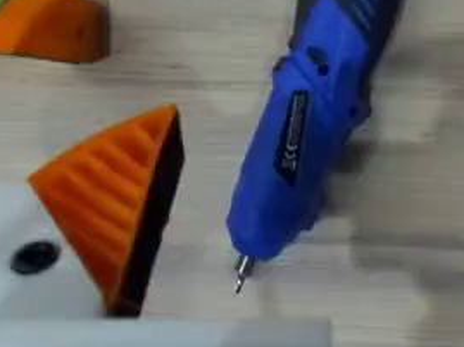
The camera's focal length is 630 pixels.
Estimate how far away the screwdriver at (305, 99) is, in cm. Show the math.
Physical span ≈ 5.6 cm
Edge pixels: (272, 88), (366, 120)
Apparent span = √((366 − 272)² + (120 − 88)²) = 99 px
Depth = focal length × physical span ÷ apparent span = 630 × 5.6 ÷ 99 = 35.6 cm
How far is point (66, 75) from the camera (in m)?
0.390
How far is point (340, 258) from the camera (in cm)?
37.5
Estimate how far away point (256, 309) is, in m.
0.380
